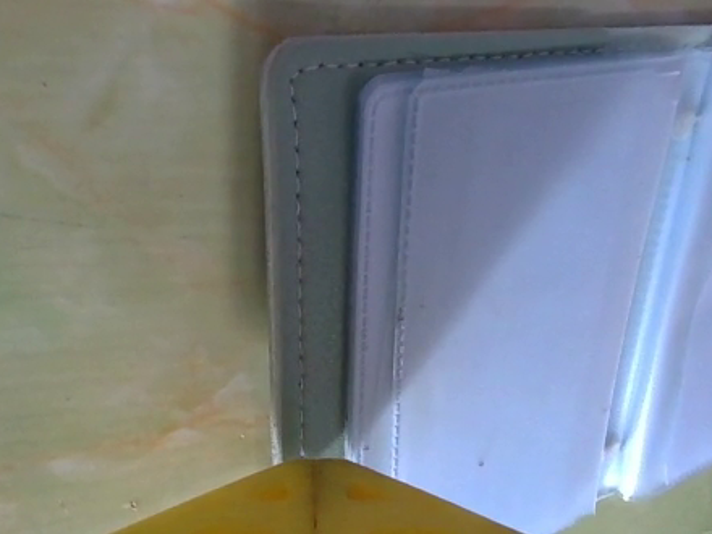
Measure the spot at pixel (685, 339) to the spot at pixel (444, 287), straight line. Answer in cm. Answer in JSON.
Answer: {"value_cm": 7.1}
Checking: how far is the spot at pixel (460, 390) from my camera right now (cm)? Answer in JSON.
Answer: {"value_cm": 10.8}
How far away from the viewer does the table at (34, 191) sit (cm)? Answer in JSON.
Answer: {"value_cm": 7.0}
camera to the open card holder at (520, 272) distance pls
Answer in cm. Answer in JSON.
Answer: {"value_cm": 10.6}
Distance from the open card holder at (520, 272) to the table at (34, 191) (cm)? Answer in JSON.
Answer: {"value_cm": 7.3}
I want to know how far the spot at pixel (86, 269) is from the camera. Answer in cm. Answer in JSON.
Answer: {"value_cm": 7.7}
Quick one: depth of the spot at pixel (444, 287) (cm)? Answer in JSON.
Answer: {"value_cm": 9.9}
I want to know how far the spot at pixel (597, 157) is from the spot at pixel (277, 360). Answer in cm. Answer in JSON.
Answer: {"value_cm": 6.2}
